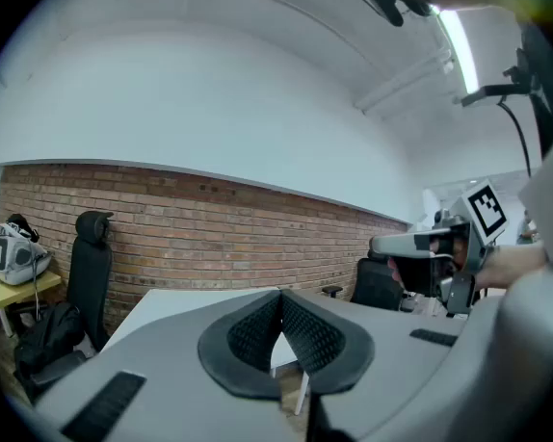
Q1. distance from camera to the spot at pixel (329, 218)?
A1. approximately 1219mm

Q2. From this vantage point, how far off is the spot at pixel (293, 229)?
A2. approximately 1052mm

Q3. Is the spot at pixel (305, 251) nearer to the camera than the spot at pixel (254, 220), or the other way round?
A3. the spot at pixel (254, 220)

